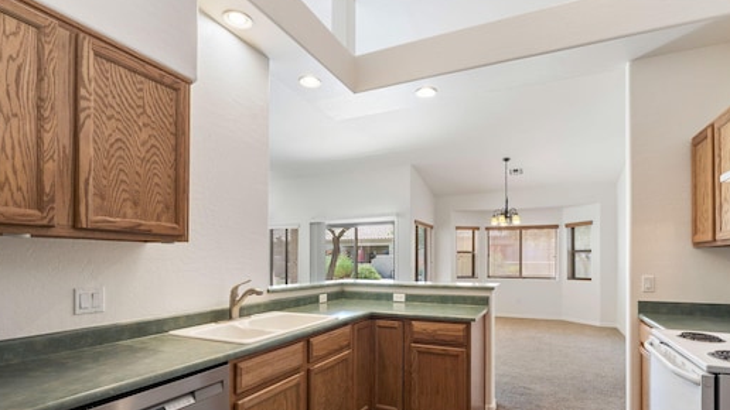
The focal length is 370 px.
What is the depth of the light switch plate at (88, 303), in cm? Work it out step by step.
Endpoints: (73, 301), (104, 301)
Real size ≈ 14.0 cm
Size in the image = 104 - 73 = 31 px
Depth = focal length × real size / size in the image = 370 × 14.0 / 31 = 167.1 cm
